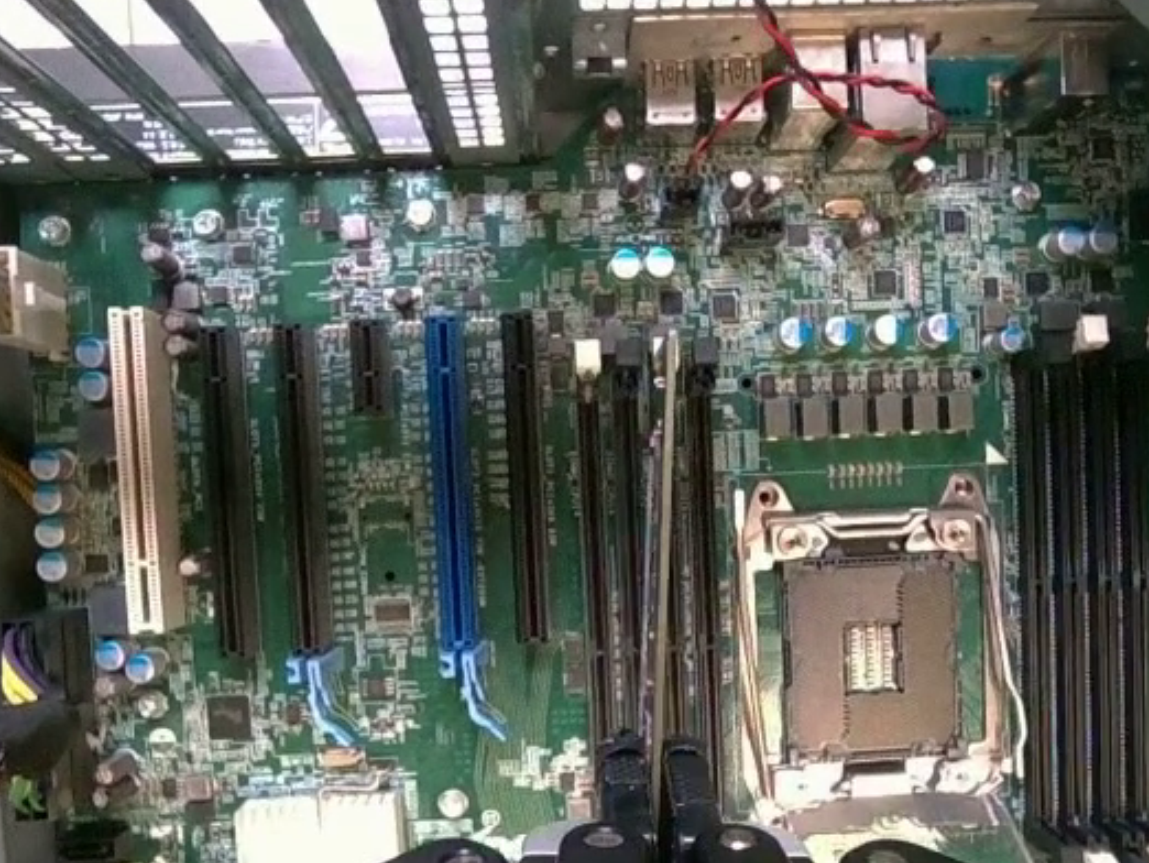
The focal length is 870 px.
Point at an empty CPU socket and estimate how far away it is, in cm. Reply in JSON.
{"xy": [868, 650], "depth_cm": 24.8}
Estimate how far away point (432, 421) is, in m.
0.23
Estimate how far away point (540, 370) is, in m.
0.24
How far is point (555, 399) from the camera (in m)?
0.24
